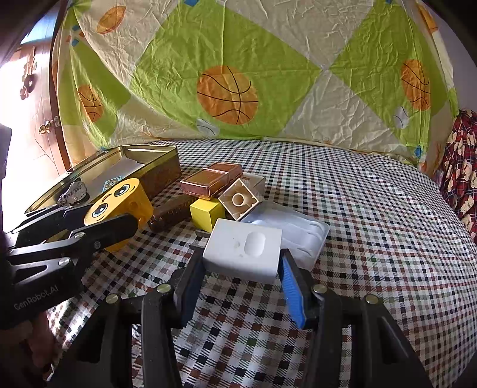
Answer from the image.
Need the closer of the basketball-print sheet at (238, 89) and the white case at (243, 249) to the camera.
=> white case
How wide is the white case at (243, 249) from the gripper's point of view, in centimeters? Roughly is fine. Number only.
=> 5
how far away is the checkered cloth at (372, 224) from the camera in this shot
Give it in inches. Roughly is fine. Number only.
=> 8
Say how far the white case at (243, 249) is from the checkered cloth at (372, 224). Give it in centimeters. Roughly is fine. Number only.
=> 19
